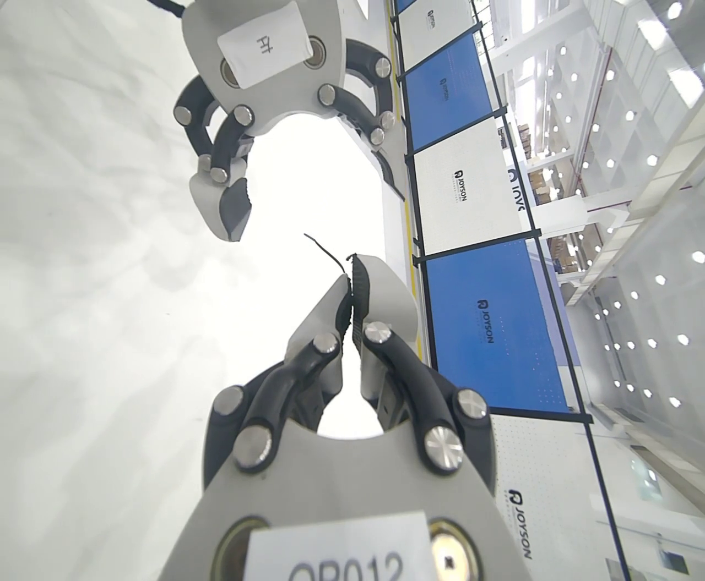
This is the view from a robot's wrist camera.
The white printed label at pixel 262,47 appears at a camera distance of 111 millimeters.
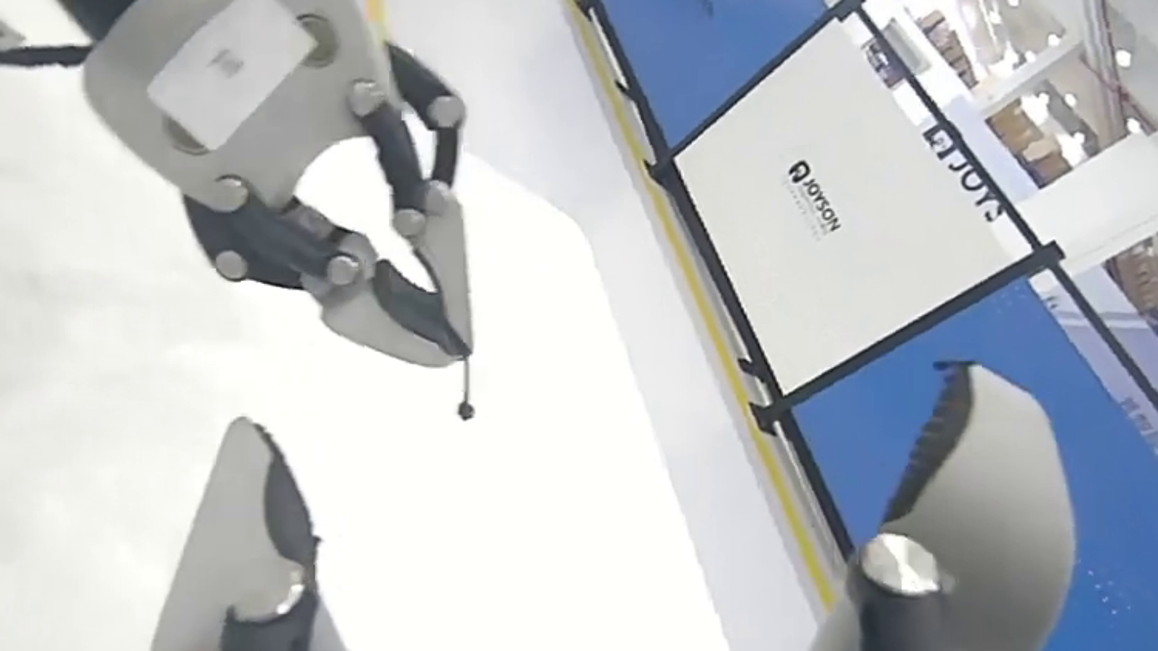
The white printed label at pixel 253,42 appears at a camera distance of 169 millimeters.
